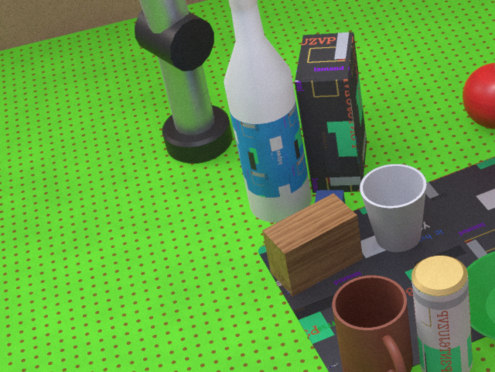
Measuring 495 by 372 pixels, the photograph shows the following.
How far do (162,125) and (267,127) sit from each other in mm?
259

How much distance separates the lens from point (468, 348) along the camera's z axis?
1.189m

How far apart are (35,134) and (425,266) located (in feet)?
2.274

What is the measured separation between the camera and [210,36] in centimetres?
145.2

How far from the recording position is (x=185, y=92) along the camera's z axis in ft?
4.877

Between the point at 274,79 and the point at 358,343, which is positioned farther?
the point at 274,79

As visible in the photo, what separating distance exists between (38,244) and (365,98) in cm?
46.8

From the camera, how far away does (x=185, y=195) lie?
1.498m

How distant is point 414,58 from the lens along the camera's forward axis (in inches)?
64.56

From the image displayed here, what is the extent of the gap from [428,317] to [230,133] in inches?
19.07

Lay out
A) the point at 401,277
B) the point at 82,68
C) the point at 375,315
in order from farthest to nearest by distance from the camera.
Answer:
1. the point at 82,68
2. the point at 401,277
3. the point at 375,315

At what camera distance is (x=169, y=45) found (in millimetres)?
1417

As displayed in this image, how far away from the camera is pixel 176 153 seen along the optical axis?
153.8 centimetres

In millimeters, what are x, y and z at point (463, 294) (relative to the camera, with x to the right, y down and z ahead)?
(205, 103, 1137)

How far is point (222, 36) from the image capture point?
1.757m

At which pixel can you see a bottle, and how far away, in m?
[265, 120], 1.333 m

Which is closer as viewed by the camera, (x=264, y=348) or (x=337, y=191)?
(x=264, y=348)

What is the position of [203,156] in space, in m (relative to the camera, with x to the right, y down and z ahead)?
(-0.057, -0.037, 1.531)

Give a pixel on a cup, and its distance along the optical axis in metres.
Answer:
(394, 191), 1.374 metres
